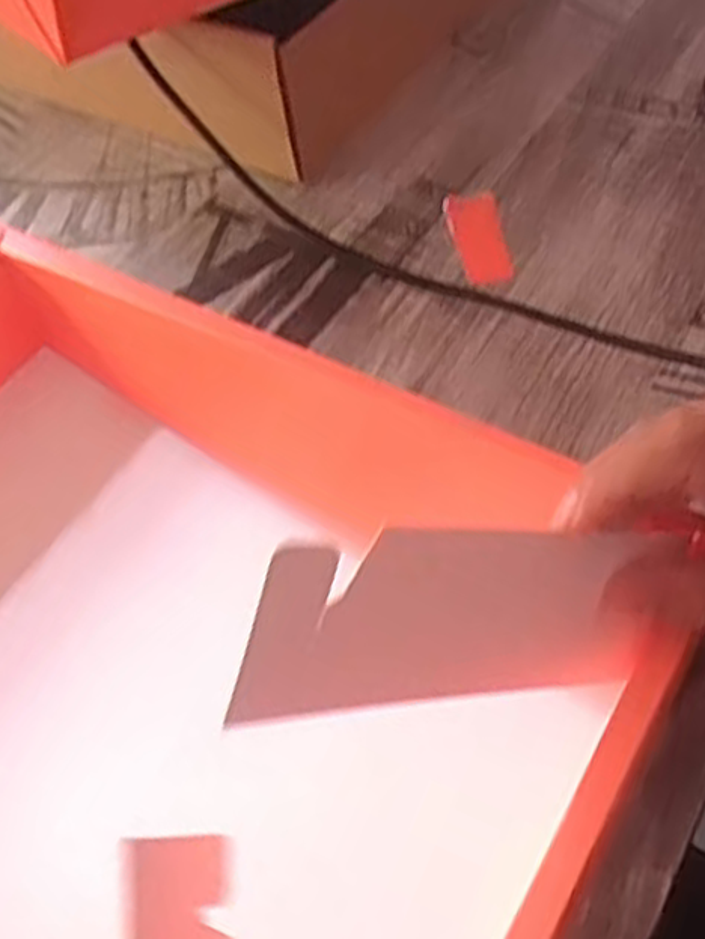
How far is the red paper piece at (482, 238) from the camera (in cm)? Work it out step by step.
Edge pixels: (466, 195), (490, 286)
Physical size ≈ 5.0 cm
Size in the image = √((490 - 466)² + (286 - 195)²) = 94 px
Focal length ≈ 1010 px
Distance = focal length · physical size / size in the image = 1010 · 5.0 / 94 = 53.7 cm
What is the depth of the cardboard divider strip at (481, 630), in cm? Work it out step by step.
Edge pixels: (258, 600), (680, 547)
Physical size ≈ 12.3 cm
Size in the image = √((680 - 258)² + (600 - 547)²) = 425 px
Distance = focal length · physical size / size in the image = 1010 · 12.3 / 425 = 29.2 cm
